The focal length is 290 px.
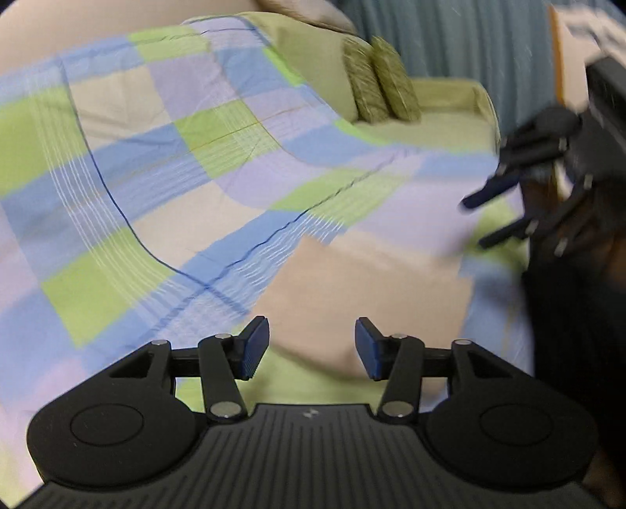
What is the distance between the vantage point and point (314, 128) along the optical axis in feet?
2.09

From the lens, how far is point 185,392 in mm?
195

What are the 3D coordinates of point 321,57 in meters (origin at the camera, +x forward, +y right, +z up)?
(0.854, 0.038, 0.677)

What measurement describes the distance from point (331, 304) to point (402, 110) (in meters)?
1.06

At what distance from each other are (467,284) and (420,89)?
55.64 inches

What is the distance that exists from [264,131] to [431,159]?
34.7 centimetres

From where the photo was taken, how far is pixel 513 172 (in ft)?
0.69

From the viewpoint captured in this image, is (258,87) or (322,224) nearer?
(322,224)

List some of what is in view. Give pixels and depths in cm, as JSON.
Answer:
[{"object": "pale green pillow", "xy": [313, 58], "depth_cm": 81.5}, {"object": "folded beige cloth", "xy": [372, 289], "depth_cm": 25.3}, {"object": "blue-grey curtain", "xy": [449, 35], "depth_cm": 115.0}]

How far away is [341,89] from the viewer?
0.98 metres

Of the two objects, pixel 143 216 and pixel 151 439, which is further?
pixel 143 216

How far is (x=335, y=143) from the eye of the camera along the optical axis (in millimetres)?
618

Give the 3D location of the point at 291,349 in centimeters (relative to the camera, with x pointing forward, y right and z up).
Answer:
(22.1, -1.5, -7.8)

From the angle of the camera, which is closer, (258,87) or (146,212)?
(146,212)

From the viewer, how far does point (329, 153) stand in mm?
590

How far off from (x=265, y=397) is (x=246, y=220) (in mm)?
286

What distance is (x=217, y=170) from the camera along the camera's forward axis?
504mm

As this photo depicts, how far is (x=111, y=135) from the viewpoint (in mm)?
375
